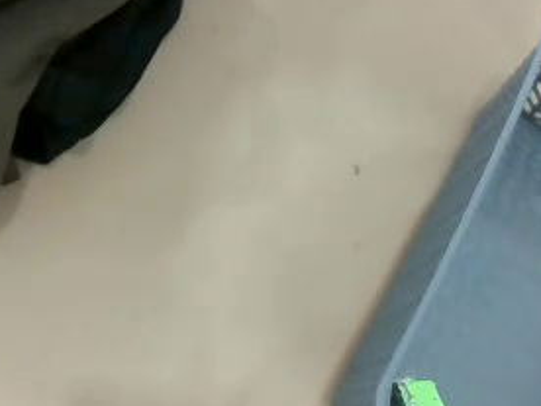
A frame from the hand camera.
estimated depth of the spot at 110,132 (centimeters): 48.4
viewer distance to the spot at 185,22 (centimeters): 51.8
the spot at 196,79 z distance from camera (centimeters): 50.7
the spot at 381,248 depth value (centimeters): 49.6
